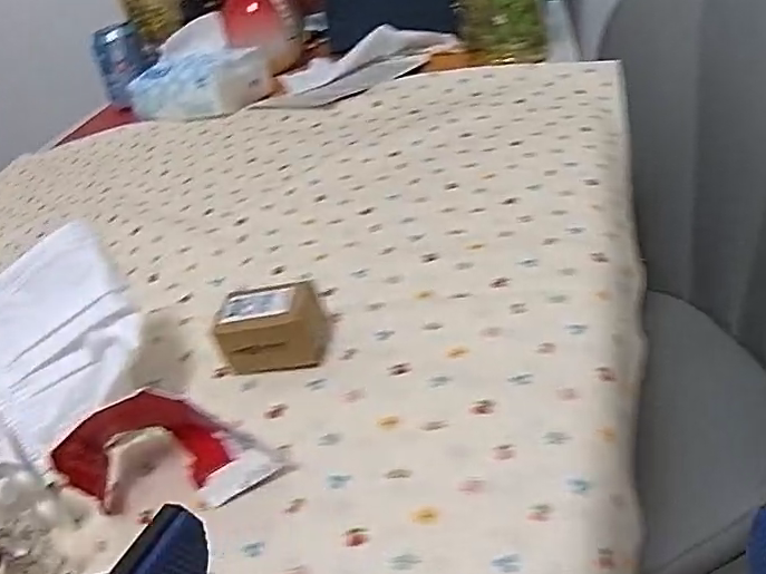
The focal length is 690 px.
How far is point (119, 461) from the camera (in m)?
0.272
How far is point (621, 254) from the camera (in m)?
0.374
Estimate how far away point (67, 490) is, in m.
0.258
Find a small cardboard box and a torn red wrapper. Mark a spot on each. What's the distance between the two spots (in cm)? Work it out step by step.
Small cardboard box: pixel (272, 327), depth ~ 29.5 cm
Torn red wrapper: pixel (229, 463), depth ~ 25.6 cm
Gap across the image ~ 5.4 cm
Depth gap = 29.5 - 25.6 = 3.9 cm
Distance = sqrt(gap across the image**2 + depth gap**2) = sqrt(5.4**2 + 3.9**2) = 6.7 cm
